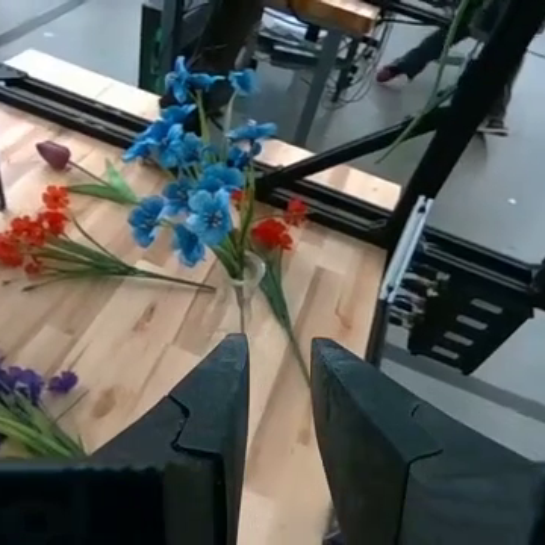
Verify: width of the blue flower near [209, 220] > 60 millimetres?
No.
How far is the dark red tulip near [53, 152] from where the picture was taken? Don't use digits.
Seven hundred twenty-four millimetres.
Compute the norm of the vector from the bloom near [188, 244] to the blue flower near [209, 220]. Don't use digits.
Thirty millimetres.
